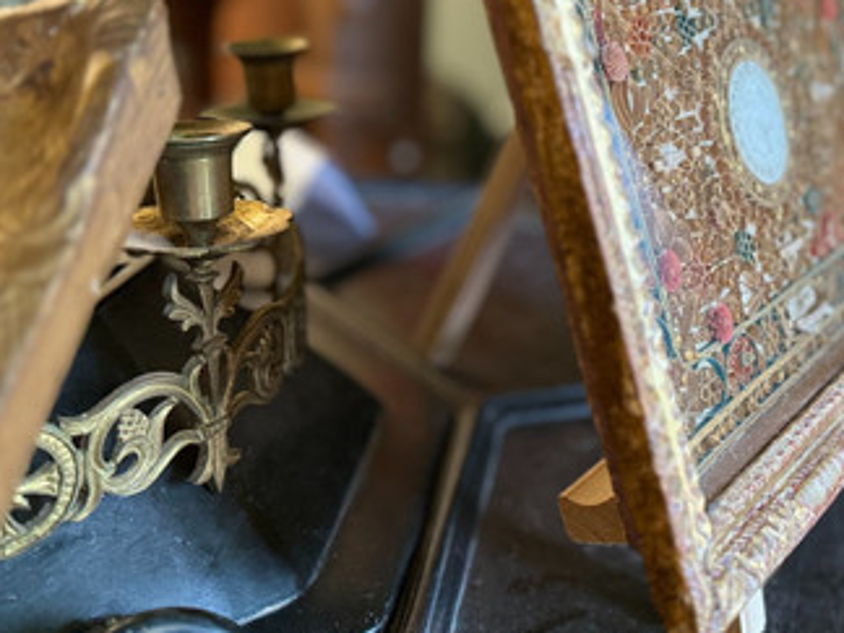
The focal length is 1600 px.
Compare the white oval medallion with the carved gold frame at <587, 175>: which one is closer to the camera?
The carved gold frame.
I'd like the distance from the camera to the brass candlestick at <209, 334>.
50.3 centimeters.
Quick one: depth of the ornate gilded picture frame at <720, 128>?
54.4 centimeters.
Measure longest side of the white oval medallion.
4.5 centimeters.
